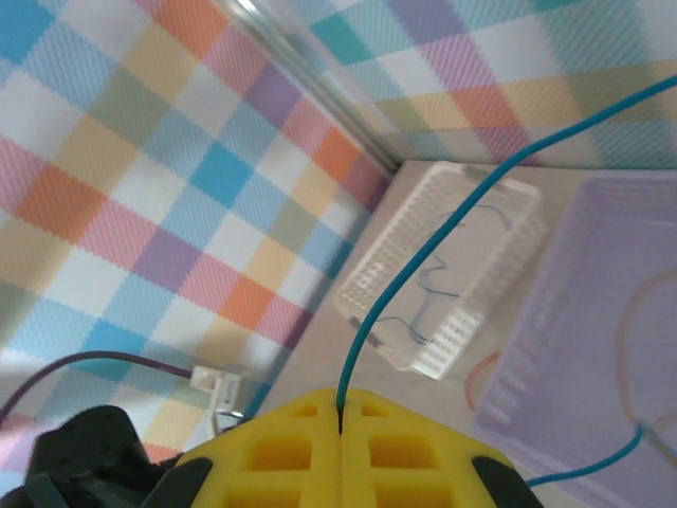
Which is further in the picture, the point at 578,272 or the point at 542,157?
the point at 542,157

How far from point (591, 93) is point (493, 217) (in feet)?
0.715

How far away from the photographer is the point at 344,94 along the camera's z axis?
79.7 cm

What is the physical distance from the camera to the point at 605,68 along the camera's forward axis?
45.1 cm

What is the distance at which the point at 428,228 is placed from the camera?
28.73 inches

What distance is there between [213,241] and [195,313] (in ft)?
0.442

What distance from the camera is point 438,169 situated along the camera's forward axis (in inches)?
26.96

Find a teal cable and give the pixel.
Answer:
(421, 256)

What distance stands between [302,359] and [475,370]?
0.355m

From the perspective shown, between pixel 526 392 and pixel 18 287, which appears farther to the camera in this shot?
pixel 18 287

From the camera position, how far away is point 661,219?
0.486m

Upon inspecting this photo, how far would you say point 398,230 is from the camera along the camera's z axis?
2.302 feet

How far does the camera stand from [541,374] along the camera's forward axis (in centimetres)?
49.5

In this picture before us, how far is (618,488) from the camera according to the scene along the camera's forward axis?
15.80 inches

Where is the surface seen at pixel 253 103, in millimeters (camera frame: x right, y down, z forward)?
(-142, -270, 735)

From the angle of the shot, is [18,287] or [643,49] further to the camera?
[18,287]

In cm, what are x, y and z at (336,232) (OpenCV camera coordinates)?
(0.7, -5.0, 90.1)

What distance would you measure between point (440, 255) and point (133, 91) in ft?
1.787
